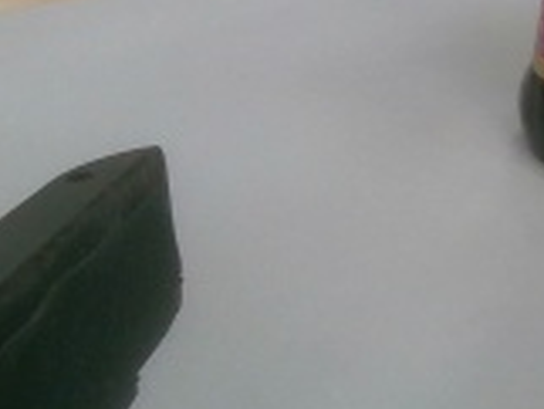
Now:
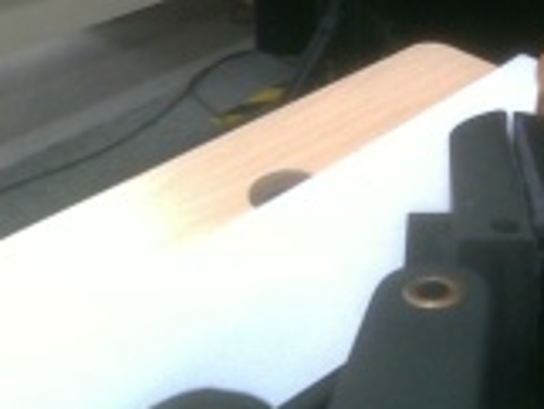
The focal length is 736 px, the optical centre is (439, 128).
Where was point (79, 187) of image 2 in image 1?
hidden
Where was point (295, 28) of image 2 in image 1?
out of view
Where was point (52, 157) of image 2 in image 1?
hidden
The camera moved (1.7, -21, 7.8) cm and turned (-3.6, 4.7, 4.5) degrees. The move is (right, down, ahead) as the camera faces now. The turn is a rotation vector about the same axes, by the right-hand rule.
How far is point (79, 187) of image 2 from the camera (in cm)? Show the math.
Same point in image 1: hidden, so can't triangulate
Depth by eye ~ 150.0 cm
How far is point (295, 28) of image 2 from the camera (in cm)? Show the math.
Same point in image 1: out of view, so can't triangulate
Depth by eye ~ 171.9 cm
